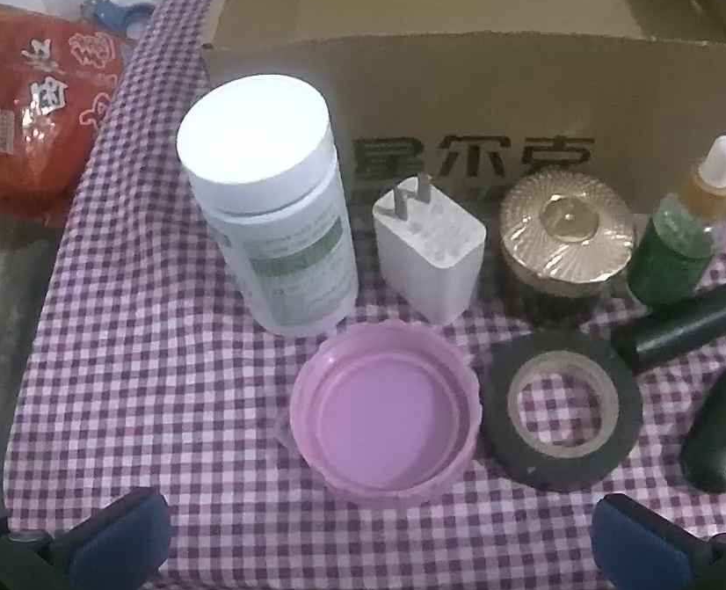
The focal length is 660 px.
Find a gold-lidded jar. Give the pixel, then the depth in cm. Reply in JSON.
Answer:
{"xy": [564, 252], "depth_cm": 24.3}

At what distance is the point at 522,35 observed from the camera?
8.33 inches

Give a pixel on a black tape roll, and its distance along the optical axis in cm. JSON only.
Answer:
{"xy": [562, 408], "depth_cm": 25.4}

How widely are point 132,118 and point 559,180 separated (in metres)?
0.25

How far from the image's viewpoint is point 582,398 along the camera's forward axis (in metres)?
0.25

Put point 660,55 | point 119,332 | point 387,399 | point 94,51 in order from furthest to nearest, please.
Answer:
point 94,51 > point 119,332 > point 387,399 > point 660,55

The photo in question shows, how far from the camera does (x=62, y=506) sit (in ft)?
0.81

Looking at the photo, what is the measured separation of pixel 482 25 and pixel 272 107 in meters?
0.23

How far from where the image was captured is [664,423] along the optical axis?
0.802 ft

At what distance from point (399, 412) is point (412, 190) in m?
0.09

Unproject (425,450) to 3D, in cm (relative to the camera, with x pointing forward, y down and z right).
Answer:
(24.5, 5.9, 2.4)

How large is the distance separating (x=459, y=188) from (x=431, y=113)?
0.161ft

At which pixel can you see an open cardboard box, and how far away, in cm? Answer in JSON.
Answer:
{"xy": [555, 116], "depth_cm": 24.5}

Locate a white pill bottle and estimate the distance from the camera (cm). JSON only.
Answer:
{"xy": [270, 204], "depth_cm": 20.4}

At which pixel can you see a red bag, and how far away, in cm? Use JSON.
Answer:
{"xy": [24, 116], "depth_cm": 67.0}

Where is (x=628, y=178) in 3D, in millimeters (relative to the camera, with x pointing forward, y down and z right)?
(275, -54, 119)

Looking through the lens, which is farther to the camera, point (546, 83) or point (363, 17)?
point (363, 17)

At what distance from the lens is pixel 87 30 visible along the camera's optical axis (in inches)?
33.09

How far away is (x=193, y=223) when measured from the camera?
0.31 metres

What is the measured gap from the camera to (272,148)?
7.85 inches

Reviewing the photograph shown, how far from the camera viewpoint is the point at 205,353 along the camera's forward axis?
0.911ft

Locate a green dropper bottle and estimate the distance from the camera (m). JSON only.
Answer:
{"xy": [687, 226], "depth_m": 0.226}

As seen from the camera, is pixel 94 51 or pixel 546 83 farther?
pixel 94 51
